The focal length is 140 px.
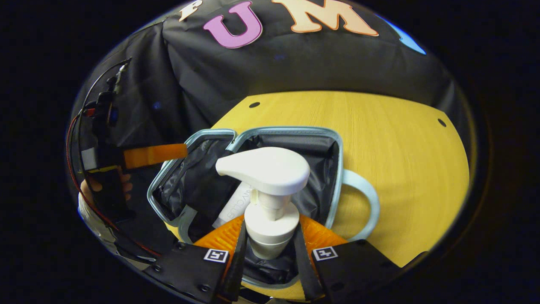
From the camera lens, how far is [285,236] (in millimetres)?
95

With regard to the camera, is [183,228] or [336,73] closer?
[183,228]

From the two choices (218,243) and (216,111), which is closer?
(218,243)

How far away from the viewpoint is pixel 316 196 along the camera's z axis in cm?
22.3

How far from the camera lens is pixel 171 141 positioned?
0.71 m

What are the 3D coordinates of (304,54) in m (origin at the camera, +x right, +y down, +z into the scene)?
(0.141, -0.455, 0.411)

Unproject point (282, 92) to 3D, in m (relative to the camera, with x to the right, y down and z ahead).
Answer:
(0.063, -0.331, 0.617)

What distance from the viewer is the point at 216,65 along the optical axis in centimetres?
55.5

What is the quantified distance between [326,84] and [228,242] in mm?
655

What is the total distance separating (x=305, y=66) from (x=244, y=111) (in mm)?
354

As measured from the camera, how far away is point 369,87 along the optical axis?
41.7 centimetres

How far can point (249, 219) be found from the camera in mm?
103

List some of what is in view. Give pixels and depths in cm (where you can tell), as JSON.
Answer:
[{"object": "yellow wooden table", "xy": [402, 161]}, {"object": "suitcase", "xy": [337, 177], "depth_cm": 17.9}, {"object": "pale carry handle", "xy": [374, 204]}, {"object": "white pump bottle", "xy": [269, 177], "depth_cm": 7.2}]

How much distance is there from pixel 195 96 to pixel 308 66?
0.69 metres

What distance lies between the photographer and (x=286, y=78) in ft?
1.77

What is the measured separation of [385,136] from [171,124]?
96.1 cm

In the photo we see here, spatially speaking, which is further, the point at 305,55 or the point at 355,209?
the point at 305,55

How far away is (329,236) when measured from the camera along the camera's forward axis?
0.281 feet
